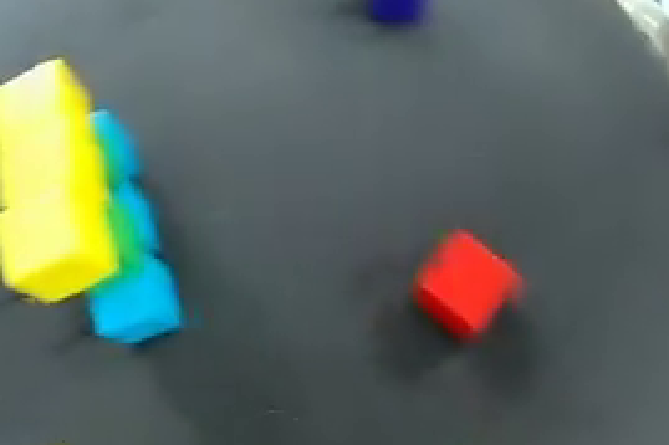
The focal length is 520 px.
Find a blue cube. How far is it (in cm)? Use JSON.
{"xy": [115, 135], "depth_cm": 25.8}
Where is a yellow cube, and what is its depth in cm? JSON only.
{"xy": [53, 239], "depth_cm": 16.9}
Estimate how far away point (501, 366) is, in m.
0.215
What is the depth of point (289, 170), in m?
0.259
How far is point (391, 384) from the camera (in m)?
0.222
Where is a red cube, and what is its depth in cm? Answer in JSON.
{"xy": [463, 284], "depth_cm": 19.9}
